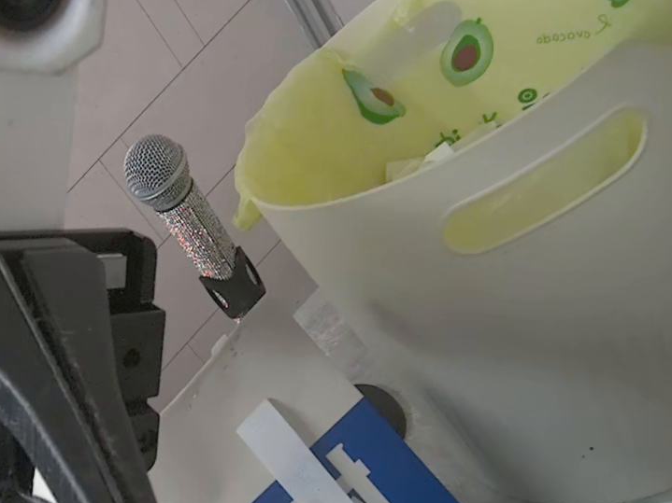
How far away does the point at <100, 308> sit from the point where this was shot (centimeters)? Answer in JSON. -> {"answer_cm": 14}
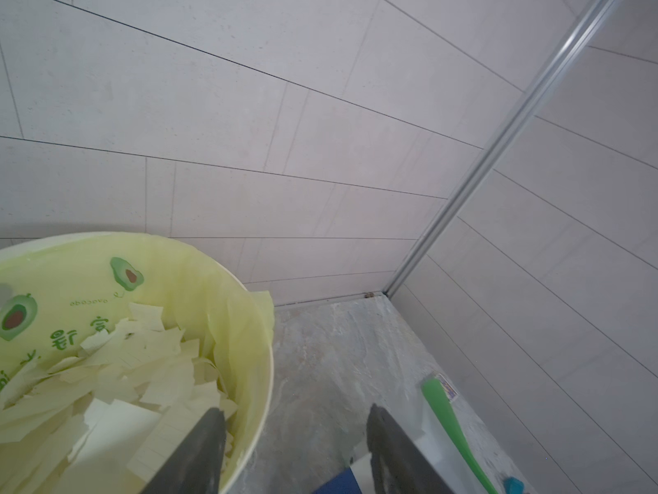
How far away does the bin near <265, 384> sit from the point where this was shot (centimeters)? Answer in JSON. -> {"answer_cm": 23}
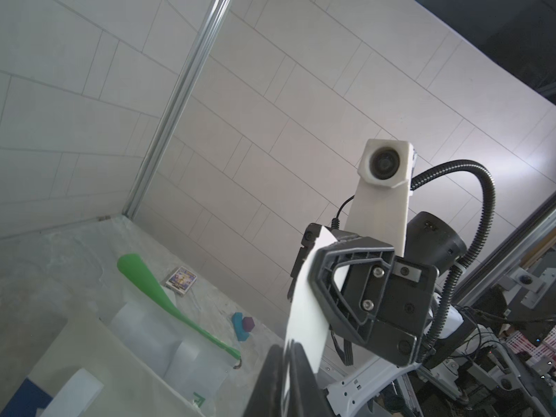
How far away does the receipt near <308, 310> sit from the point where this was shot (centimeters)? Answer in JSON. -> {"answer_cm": 12}
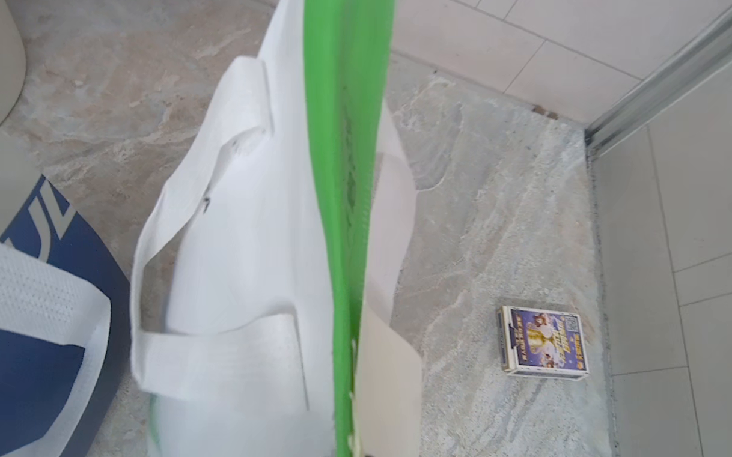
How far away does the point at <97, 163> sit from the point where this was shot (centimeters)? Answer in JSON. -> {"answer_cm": 37}
